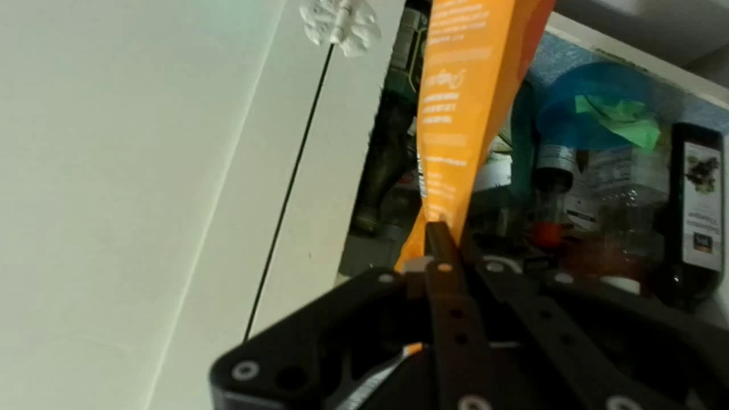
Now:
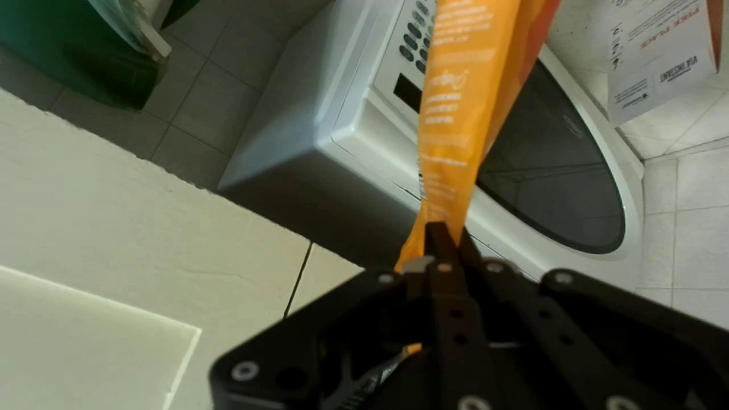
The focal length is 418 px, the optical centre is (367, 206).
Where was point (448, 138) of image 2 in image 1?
moved
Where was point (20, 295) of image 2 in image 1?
out of view
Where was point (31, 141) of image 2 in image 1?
out of view
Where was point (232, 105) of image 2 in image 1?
out of view
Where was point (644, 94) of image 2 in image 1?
out of view
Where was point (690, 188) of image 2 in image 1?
out of view
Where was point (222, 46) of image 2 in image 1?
out of view
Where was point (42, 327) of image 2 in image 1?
out of view
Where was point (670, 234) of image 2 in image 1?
out of view
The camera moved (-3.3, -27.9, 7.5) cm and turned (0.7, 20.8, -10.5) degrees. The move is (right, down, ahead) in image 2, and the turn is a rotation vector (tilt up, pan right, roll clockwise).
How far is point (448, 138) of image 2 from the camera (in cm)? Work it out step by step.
In image 1: it moved, so can't triangulate
Depth ≈ 16.0 cm
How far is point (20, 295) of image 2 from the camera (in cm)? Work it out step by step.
In image 1: out of view, so can't triangulate
Depth ≈ 18.5 cm
